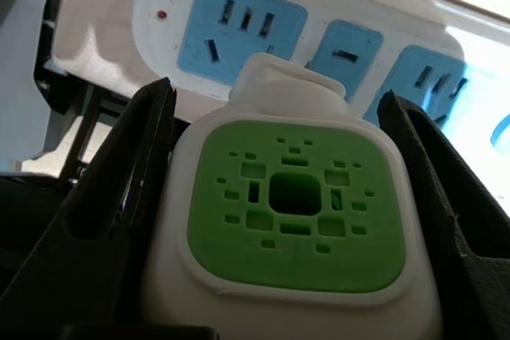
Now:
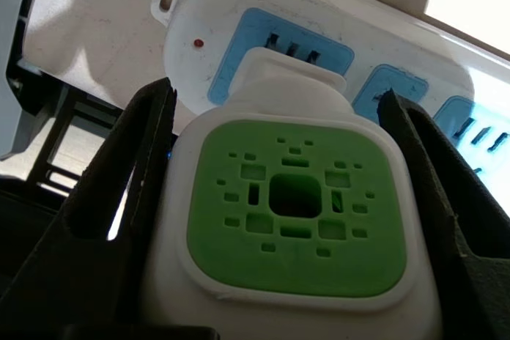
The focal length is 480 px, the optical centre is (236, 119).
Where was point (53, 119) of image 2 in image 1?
[80, 117]
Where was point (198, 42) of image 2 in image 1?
[161, 14]
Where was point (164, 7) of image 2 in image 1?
out of view
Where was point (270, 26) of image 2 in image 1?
out of view
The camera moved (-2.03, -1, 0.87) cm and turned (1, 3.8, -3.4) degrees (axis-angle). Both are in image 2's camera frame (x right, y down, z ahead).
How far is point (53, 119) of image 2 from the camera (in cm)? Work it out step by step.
In image 1: (80, 117)
Lens distortion: small
Corrected for the turn = (80, 117) rotated by (-1, -3.8, 3.4) degrees = (44, 115)
Parallax in x = 44 - 53 = -9 px, too small to triangulate
Depth by eye ≈ 92.4 cm
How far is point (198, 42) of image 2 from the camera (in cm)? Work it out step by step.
In image 1: (161, 14)
Lens distortion: small
Corrected for the turn = (161, 14) rotated by (-1, -3.8, 3.4) degrees = (135, 16)
Parallax in x = 135 - 198 = -63 px
Pixels from centre = 135 - 236 = -101 px
Depth = (focal length × move right - pixels from centre × move ahead) / parallax = (480 × (-2.03) - (-101) × 0.87) / (-63) = (-974.4 - (-87.87)) / (-63) = -886.53 / (-63) = 14.1 cm
